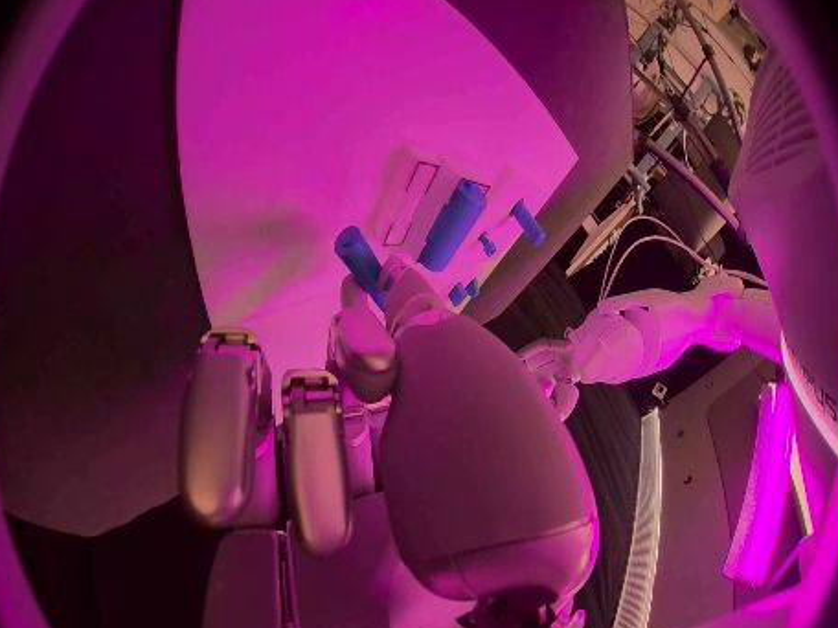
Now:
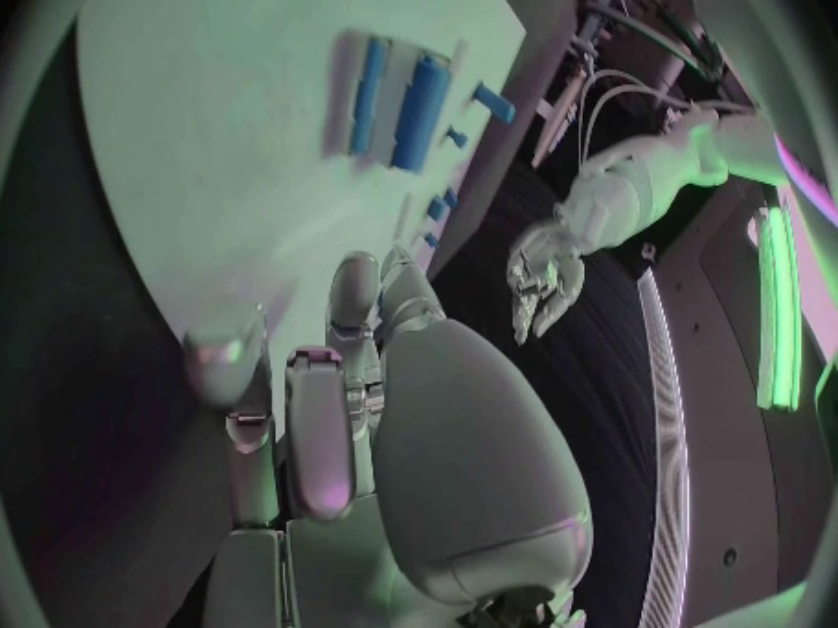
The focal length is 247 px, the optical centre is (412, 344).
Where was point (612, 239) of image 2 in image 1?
[610, 378]
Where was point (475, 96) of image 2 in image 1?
[512, 212]
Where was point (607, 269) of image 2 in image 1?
[616, 396]
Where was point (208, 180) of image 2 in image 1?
[268, 231]
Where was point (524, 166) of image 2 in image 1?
[559, 270]
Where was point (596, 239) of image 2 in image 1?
[593, 374]
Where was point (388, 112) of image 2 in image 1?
[424, 221]
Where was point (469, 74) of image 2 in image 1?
[510, 194]
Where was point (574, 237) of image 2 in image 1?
[575, 365]
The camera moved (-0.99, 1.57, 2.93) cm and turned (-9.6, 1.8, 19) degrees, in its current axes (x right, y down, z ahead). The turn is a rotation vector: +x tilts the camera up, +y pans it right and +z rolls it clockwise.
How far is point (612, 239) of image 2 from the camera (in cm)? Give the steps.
Same point in image 1: (610, 378)
Lens distortion: too large to triangulate
Depth by eye ≈ 28.1 cm
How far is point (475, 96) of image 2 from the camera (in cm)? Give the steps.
Same point in image 1: (512, 212)
Lens distortion: too large to triangulate
Depth by eye ≈ 19.6 cm
